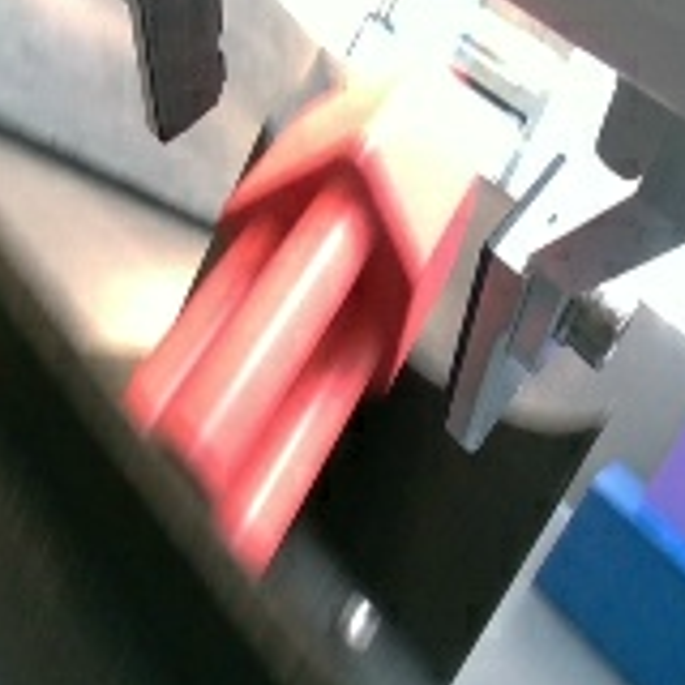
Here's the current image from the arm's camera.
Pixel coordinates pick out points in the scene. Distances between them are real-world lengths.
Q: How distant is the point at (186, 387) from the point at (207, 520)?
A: 2.5 centimeters
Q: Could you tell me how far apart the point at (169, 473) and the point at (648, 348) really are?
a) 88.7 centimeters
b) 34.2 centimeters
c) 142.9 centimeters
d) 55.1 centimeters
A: d
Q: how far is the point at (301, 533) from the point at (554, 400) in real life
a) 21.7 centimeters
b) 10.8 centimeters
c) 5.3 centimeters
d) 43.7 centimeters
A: d
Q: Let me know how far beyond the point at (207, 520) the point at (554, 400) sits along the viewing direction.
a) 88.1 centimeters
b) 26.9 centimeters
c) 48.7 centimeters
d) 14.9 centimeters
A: c
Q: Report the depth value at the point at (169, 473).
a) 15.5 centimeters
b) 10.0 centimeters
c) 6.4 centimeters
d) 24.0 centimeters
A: b
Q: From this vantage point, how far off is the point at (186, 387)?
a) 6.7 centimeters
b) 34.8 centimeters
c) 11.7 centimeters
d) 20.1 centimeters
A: c
